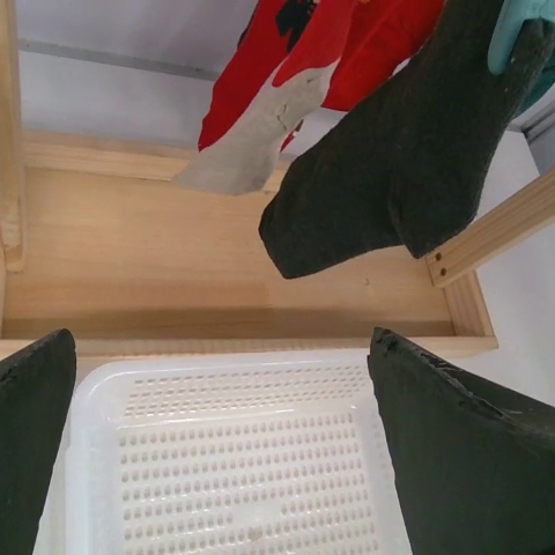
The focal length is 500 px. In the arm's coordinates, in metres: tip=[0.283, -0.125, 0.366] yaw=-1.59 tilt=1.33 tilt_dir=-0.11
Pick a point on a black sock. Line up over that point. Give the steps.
Black sock: pixel (382, 187)
Where the gripper would land: (100, 454)
Gap right in the picture ~ 0.097 m
Gap up in the picture ~ 0.100 m
Picture right, in the arm's axes = (cos(yaw), sin(yaw)) = (cos(-1.59), sin(-1.59)) = (-0.019, -1.000)
Picture up, in the arm's axes = (-sin(yaw), cos(yaw)) = (1.000, -0.019)
Move = gap right * picture right + gap up * picture up = 0.097 * (-0.019, -1.000) + 0.100 * (1.000, -0.019) = (0.098, -0.099) m
New position = tip + move = (0.283, -0.125) + (0.098, -0.099) = (0.381, -0.224) m
Distance to move = sqrt(0.098**2 + (-0.099)**2) = 0.139 m
Already lined up (within 0.02 m)? 0.139 >= 0.02, so no
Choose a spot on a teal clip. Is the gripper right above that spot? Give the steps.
Teal clip: pixel (504, 31)
Where the gripper would land: (100, 454)
Gap right in the picture ~ 0.084 m
Gap up in the picture ~ 0.101 m
Picture right, in the arm's axes = (cos(yaw), sin(yaw)) = (cos(-1.59), sin(-1.59)) = (-0.019, -1.000)
Picture up, in the arm's axes = (-sin(yaw), cos(yaw)) = (1.000, -0.019)
Move = gap right * picture right + gap up * picture up = 0.084 * (-0.019, -1.000) + 0.101 * (1.000, -0.019) = (0.099, -0.086) m
New position = tip + move = (0.283, -0.125) + (0.099, -0.086) = (0.382, -0.211) m
Distance to move = sqrt(0.099**2 + (-0.086)**2) = 0.131 m
Lined up (within 0.02 m)? 0.131 >= 0.02, so no
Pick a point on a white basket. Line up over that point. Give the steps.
White basket: pixel (226, 457)
Where the gripper would land: (100, 454)
Gap right in the picture ~ 0.121 m
Gap up in the picture ~ 0.000 m
Picture right, in the arm's axes = (cos(yaw), sin(yaw)) = (cos(-1.59), sin(-1.59)) = (-0.019, -1.000)
Picture up, in the arm's axes = (-sin(yaw), cos(yaw)) = (1.000, -0.019)
Move = gap right * picture right + gap up * picture up = 0.121 * (-0.019, -1.000) + 0.000 * (1.000, -0.019) = (-0.002, -0.121) m
New position = tip + move = (0.283, -0.125) + (-0.002, -0.121) = (0.281, -0.246) m
Distance to move = sqrt((-0.002)**2 + (-0.121)**2) = 0.121 m
Already lined up (within 0.02 m)? 0.121 >= 0.02, so no
